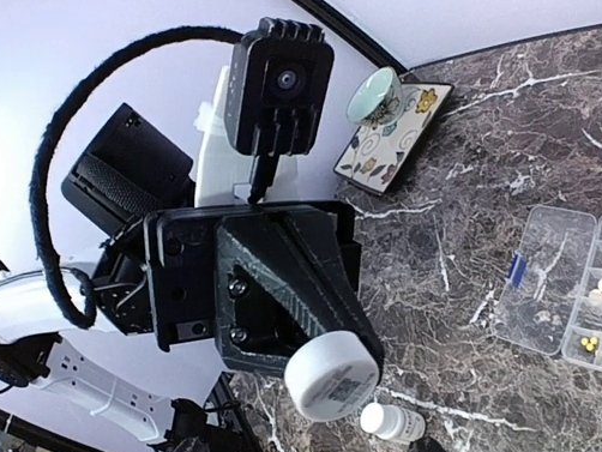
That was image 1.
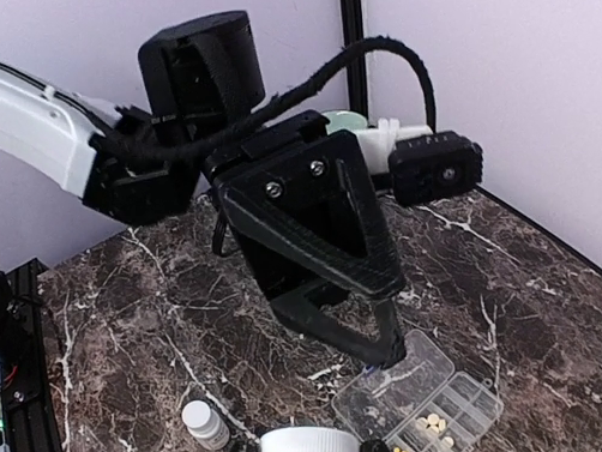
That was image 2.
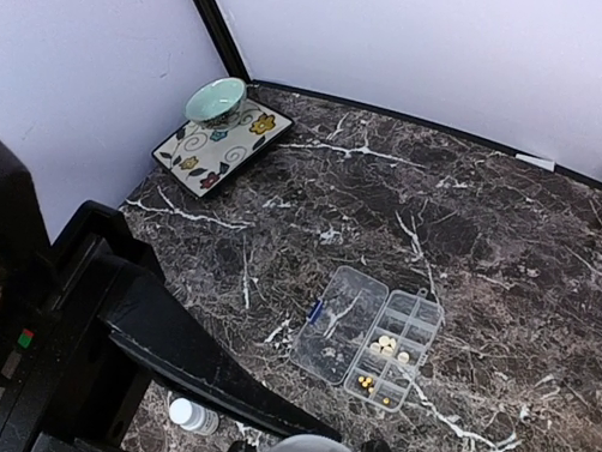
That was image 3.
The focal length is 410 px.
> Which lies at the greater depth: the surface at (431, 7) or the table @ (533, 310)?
the surface at (431, 7)
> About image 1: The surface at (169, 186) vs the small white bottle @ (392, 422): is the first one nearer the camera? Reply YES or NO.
YES
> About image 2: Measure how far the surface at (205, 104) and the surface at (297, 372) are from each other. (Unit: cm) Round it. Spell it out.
thirty-one centimetres
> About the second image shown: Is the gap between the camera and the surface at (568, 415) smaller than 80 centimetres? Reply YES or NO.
YES
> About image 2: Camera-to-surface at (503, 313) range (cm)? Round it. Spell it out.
forty-five centimetres
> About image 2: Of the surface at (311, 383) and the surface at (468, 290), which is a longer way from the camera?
the surface at (468, 290)
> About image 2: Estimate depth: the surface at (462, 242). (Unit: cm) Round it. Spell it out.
fifty-five centimetres
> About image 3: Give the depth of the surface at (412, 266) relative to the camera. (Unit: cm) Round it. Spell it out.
forty-eight centimetres
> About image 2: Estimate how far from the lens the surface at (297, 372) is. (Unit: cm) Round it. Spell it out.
forty-three centimetres
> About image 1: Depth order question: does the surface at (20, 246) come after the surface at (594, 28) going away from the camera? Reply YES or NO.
YES
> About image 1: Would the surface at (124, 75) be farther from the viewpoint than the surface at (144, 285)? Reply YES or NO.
YES
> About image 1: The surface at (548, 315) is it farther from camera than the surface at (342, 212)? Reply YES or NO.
YES
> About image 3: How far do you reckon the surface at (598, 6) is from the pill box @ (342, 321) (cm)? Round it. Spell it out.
forty-seven centimetres
